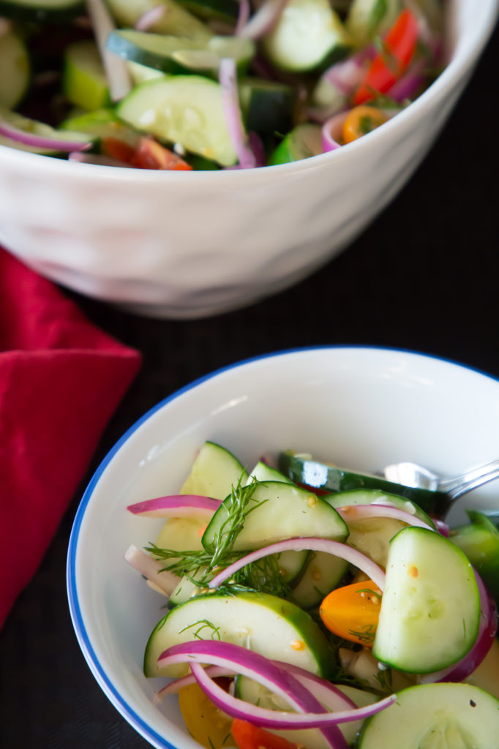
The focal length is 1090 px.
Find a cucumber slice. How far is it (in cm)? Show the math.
Pixel: (243, 629)
Endpoints: (154, 627), (323, 635)
Apparent size = sqrt((323 - 154)^2 + (635 - 627)^2) = 169 px
Actual size: about 4.3 cm
Depth = focal length * actual size / apparent size = 1090 * 4.3 / 169 = 27.7 cm
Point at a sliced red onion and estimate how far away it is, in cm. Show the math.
Pixel: (282, 716)
Endpoints: (197, 683), (390, 706)
Apparent size = sqrt((390 - 197)^2 + (706 - 683)^2) = 194 px
Actual size: about 4.7 cm
Depth = focal length * actual size / apparent size = 1090 * 4.7 / 194 = 26.4 cm
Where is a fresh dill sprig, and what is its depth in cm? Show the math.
Pixel: (219, 545)
Endpoints: (186, 576), (263, 500)
Apparent size = sqrt((263 - 186)^2 + (576 - 500)^2) = 108 px
Actual size: about 2.9 cm
Depth = focal length * actual size / apparent size = 1090 * 2.9 / 108 = 29.3 cm
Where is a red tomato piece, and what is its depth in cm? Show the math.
Pixel: (391, 58)
Endpoints: (361, 103), (415, 17)
Apparent size = sqrt((415 - 361)^2 + (103 - 17)^2) = 102 px
Actual size: about 3.4 cm
Depth = focal length * actual size / apparent size = 1090 * 3.4 / 102 = 36.3 cm
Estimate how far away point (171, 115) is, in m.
0.34
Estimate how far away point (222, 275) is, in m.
0.34
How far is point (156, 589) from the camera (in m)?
0.30
